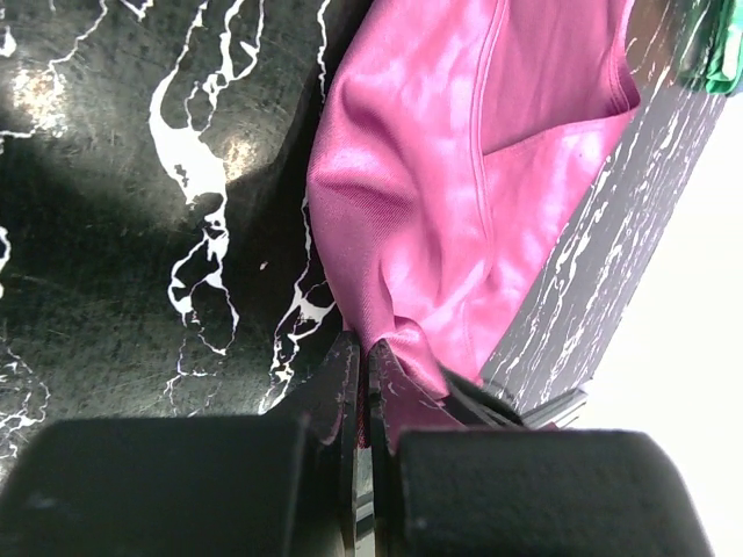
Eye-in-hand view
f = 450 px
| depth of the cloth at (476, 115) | 8.0 inches |
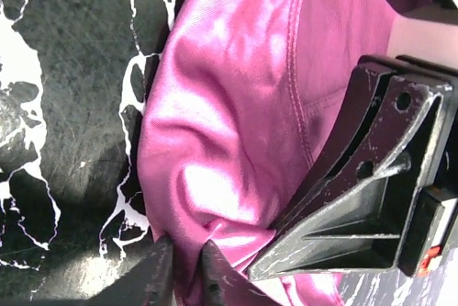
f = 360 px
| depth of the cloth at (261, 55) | 7.0 inches |
